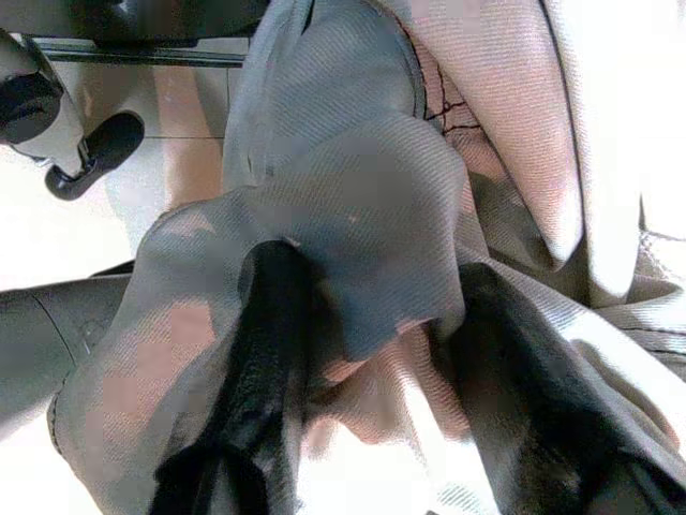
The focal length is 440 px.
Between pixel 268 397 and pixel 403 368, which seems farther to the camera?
pixel 403 368

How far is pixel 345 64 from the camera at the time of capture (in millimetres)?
103

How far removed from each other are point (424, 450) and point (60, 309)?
251mm

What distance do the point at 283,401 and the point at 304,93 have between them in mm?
75

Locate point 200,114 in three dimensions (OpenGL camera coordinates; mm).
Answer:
(-215, 207, -672)

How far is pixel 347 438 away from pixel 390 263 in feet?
0.121

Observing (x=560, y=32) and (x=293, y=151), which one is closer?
(x=560, y=32)

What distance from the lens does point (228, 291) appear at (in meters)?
0.107

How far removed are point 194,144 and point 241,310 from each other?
2.188ft

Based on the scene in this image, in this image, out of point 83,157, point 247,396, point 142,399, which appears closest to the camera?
point 247,396

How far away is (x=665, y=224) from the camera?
0.100 m

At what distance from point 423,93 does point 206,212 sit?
6.1 cm

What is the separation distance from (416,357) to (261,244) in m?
0.041

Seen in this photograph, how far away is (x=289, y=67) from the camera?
0.112m

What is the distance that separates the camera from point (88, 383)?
0.366 ft

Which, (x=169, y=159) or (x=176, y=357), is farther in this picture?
(x=169, y=159)

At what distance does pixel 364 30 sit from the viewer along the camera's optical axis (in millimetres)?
102

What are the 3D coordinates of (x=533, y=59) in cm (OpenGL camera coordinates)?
(3.6, 3.5, -7.9)

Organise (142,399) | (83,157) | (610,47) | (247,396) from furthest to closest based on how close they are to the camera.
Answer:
(83,157) > (142,399) > (610,47) > (247,396)

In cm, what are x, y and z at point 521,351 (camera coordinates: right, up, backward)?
(2.8, -1.6, -6.7)

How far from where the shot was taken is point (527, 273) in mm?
106

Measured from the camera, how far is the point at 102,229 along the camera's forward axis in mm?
678

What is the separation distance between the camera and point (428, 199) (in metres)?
0.078
